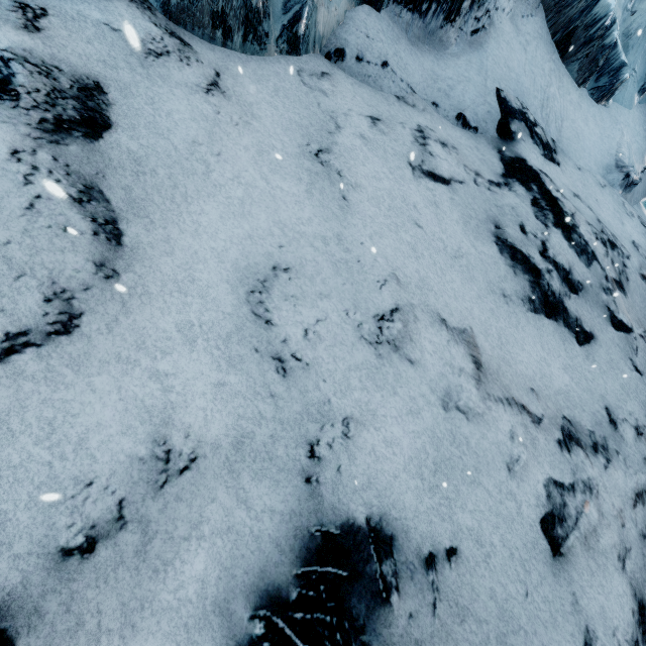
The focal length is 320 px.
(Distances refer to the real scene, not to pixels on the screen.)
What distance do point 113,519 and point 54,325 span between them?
156 cm

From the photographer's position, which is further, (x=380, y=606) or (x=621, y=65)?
(x=621, y=65)

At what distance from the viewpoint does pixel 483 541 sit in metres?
3.37

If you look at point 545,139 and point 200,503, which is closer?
point 200,503

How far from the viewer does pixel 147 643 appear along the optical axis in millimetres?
2199

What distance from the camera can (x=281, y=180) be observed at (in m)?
4.51

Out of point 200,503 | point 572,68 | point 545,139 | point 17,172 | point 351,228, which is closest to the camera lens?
point 200,503

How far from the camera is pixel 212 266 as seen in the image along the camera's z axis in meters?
3.48

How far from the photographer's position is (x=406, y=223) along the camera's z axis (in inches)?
207

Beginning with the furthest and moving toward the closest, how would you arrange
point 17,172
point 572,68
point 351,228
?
point 572,68
point 351,228
point 17,172

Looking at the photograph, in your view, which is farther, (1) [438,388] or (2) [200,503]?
(1) [438,388]

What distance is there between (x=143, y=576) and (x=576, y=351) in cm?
715

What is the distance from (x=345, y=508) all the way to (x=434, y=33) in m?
10.3

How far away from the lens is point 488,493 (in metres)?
3.67

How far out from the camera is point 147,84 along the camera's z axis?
4023 millimetres

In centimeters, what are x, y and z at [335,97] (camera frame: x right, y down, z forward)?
(23, -414, 593)

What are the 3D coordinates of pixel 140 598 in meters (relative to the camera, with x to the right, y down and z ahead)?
(-1.29, 1.95, 2.29)

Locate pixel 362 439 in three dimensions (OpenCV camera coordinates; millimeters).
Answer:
(413, 1209, 3350)

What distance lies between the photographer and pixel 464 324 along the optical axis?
487cm

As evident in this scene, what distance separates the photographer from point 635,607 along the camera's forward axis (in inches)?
152

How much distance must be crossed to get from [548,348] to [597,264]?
9.94ft

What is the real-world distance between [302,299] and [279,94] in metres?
3.87

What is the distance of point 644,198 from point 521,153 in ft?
38.5
